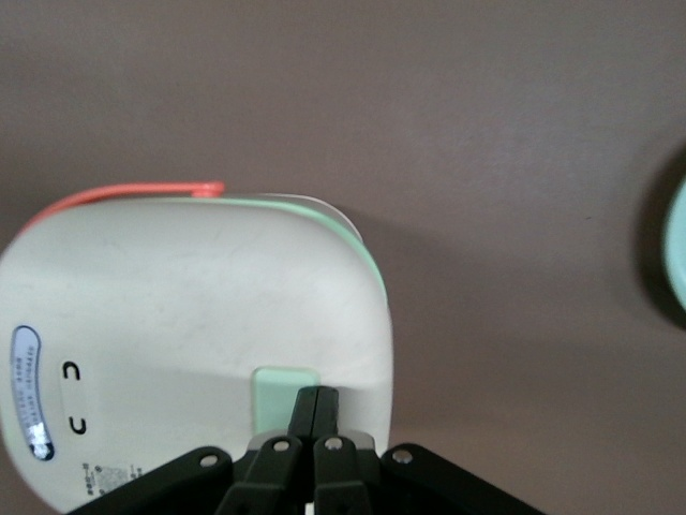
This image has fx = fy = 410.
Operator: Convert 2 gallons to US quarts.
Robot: 8 quarts
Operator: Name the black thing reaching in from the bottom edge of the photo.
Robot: a robot gripper
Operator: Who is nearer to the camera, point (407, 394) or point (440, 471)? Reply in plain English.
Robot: Should be point (440, 471).
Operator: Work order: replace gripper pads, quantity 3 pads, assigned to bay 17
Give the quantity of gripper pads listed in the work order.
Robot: 3 pads
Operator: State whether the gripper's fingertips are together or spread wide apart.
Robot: together
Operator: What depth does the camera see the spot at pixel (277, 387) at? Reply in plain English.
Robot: Estimated at 16.7 centimetres.
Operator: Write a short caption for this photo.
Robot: Gripper over a rounded white plastic object
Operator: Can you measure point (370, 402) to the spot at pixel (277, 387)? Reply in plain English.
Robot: roughly 3.8 centimetres
